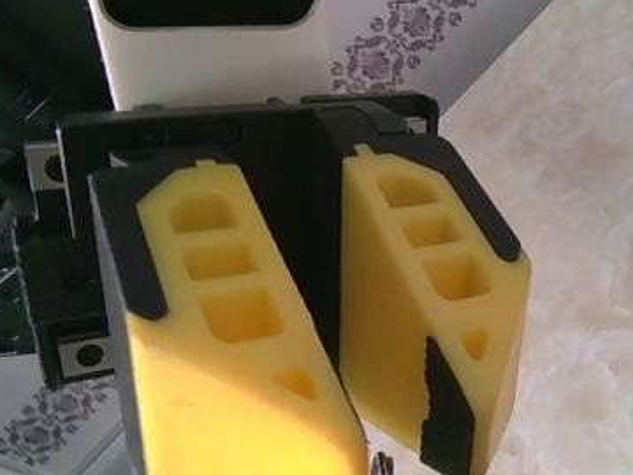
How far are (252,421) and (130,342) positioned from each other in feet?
0.068

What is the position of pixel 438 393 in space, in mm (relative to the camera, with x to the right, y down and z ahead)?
(20, 25, 109)

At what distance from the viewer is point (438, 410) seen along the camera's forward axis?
0.110 meters

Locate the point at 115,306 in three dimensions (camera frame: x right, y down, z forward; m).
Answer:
(-0.032, 0.011, 0.113)

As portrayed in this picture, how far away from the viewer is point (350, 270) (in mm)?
142

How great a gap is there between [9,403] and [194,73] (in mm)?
781

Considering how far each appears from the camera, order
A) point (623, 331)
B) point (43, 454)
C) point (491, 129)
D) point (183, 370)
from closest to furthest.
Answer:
point (183, 370)
point (623, 331)
point (491, 129)
point (43, 454)

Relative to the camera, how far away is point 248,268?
0.116 m

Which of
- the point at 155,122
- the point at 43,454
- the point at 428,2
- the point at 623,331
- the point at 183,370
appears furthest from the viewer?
the point at 43,454

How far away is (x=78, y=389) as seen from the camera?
83.6 centimetres

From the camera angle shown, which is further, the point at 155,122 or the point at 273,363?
the point at 155,122

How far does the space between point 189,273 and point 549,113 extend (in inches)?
20.35

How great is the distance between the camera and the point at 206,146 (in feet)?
0.482

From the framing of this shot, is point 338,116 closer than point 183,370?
No

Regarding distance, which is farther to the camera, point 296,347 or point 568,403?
point 568,403

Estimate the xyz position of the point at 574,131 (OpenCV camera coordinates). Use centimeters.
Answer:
(20.4, -8.4, 53.2)

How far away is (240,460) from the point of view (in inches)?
3.98

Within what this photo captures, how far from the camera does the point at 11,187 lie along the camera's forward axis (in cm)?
24.0

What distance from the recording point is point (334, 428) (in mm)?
93

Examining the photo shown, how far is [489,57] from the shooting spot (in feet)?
2.404

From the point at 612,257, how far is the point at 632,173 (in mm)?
69

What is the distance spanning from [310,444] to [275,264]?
0.103ft

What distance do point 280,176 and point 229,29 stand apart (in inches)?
1.32
